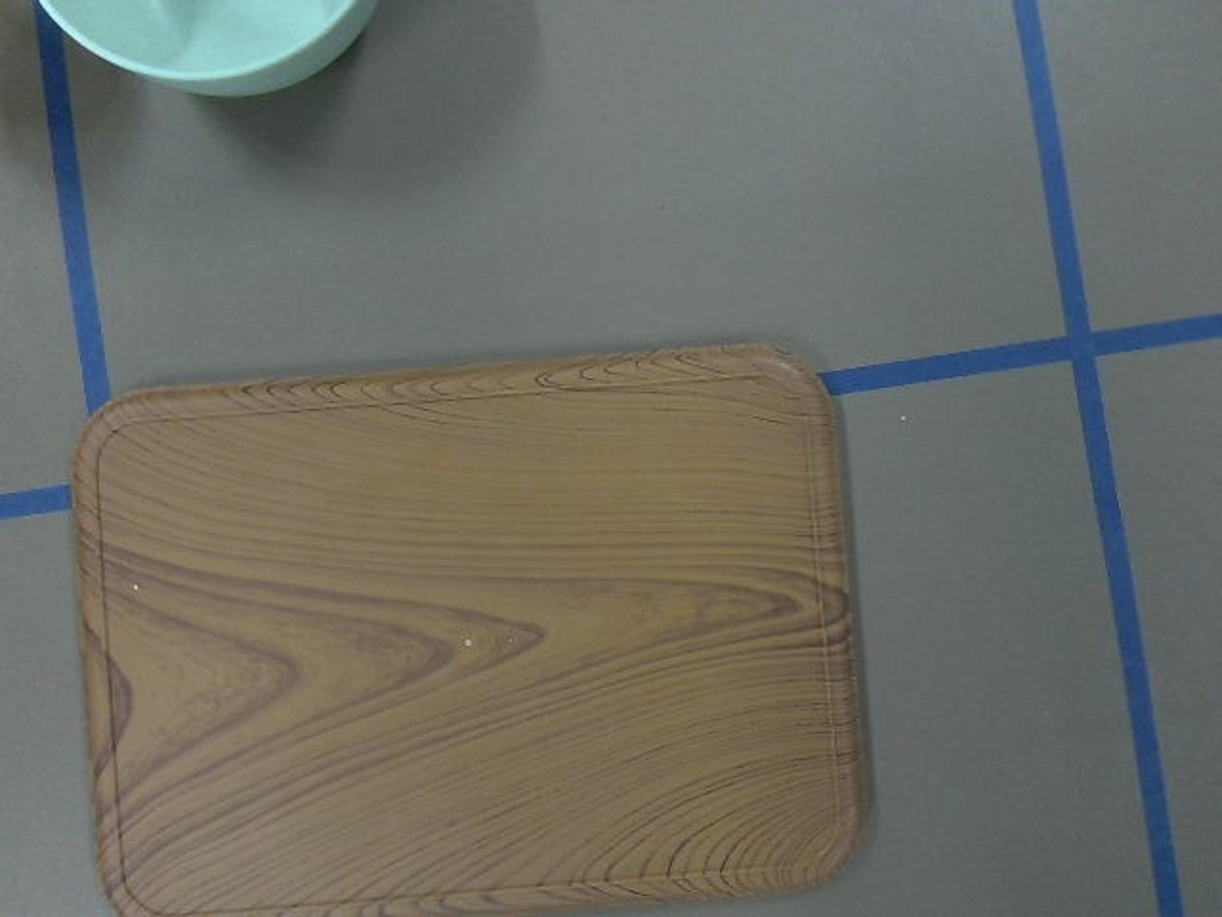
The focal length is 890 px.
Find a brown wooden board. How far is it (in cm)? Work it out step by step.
Position in the image: (485, 639)
Endpoints: (86, 670), (847, 612)
Size in the image = √((847 - 86)² + (670 - 612)²) = 763 px
True size ≈ 29.9 cm
Depth = focal length × true size / size in the image = 890 × 29.9 / 763 = 34.9 cm
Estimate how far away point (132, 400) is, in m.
0.348
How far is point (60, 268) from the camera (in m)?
0.357
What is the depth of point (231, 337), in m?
0.357
